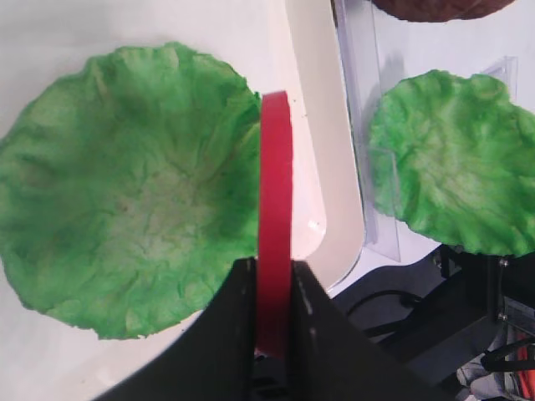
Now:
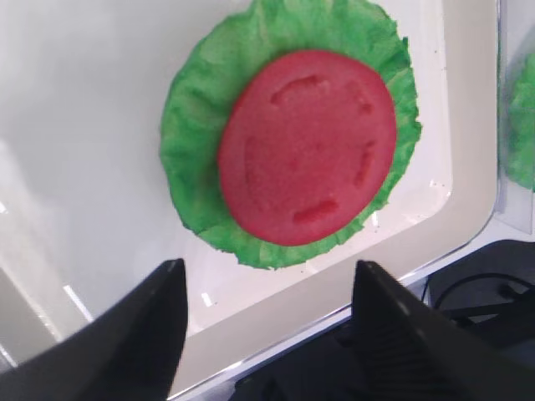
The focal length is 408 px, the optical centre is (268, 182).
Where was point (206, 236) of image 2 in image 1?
[56, 314]
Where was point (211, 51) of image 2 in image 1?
[43, 114]
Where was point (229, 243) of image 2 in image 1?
[86, 317]
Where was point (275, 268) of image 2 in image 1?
[145, 336]
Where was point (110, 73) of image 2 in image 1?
out of view
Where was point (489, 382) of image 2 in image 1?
on the gripper
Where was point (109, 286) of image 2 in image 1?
out of view
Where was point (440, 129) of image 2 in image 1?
[309, 171]
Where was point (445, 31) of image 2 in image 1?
[301, 82]
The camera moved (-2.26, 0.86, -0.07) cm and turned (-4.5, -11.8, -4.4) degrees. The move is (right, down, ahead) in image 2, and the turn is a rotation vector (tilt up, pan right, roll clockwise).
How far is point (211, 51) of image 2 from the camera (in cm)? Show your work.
In image 1: (43, 114)
Lens distortion: small
Corrected for the turn = (43, 114) rotated by (4.5, 11.8, 4.4) degrees = (146, 75)
Shift in x = 146 - 211 = -65 px
Pixels from centre = 146 - 268 = -122 px
Depth = (focal length × move right - pixels from centre × move ahead) / shift = (408 × (-2.26) - (-122) × (-0.07)) / (-65) = (-922.08 - 8.54) / (-65) = -930.62 / (-65) = 14.3 cm
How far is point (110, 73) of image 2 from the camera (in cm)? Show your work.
In image 1: out of view, so can't triangulate
Depth ≈ 15.8 cm
